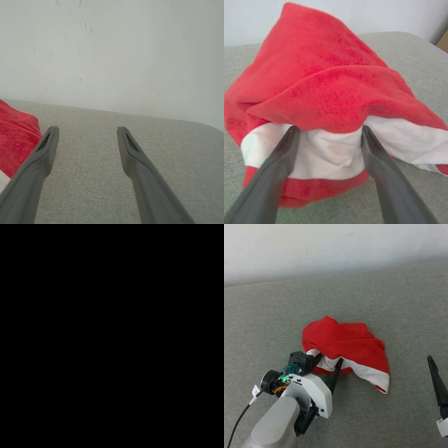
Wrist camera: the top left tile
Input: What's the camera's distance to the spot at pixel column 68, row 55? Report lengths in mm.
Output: About 471 mm
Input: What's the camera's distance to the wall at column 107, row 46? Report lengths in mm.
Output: About 462 mm
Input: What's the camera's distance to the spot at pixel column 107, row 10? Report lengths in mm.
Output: About 412 mm
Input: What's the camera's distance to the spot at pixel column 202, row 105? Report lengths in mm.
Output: About 568 mm
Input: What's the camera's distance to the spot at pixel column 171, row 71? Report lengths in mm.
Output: About 506 mm
